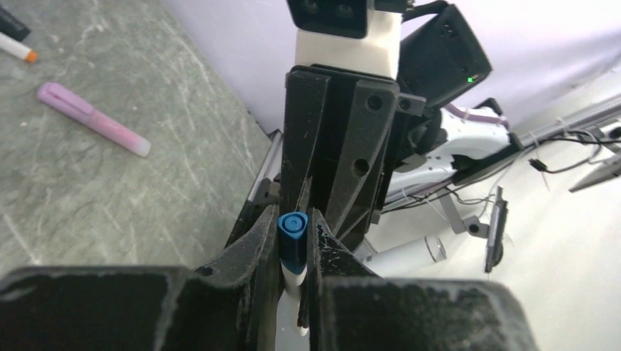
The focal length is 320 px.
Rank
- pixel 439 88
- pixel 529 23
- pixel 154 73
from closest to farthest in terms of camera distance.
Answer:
1. pixel 439 88
2. pixel 154 73
3. pixel 529 23

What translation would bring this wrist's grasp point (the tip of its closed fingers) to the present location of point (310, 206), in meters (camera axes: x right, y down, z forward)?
(0.007, -0.001, 0.032)

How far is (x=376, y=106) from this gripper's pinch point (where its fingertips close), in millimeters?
68

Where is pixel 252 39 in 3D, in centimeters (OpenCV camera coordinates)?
(-12.0, -28.9, 65.8)

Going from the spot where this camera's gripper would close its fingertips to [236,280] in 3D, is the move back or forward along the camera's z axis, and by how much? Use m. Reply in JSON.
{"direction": "back", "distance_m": 0.080}

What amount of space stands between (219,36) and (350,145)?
0.611 meters

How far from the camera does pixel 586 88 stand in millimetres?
710

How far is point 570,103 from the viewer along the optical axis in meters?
0.725

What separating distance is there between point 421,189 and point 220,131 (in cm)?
49.9

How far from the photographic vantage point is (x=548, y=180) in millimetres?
773

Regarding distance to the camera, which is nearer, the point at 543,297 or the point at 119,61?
the point at 119,61

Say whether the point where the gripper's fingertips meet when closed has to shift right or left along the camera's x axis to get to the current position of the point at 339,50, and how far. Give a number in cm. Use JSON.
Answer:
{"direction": "right", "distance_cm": 2.3}

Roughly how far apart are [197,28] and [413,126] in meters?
0.557

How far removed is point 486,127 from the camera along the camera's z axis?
41.2 cm

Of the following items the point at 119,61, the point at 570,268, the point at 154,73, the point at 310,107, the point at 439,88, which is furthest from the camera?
the point at 570,268

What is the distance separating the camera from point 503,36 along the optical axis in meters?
0.639

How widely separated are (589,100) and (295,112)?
867 mm

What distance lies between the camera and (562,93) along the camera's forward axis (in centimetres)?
71.6

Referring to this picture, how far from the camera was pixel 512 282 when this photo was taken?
1.132 m

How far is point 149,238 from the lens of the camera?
350 mm

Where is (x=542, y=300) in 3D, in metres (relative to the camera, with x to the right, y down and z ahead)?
(0.868, 0.459, 1.167)

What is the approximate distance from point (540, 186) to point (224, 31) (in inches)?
37.80

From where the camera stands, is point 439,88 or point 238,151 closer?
point 439,88

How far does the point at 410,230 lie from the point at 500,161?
1.780 ft

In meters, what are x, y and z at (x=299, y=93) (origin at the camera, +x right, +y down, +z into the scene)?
(-0.006, -0.043, 0.165)

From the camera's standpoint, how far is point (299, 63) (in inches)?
7.38

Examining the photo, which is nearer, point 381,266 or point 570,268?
point 381,266
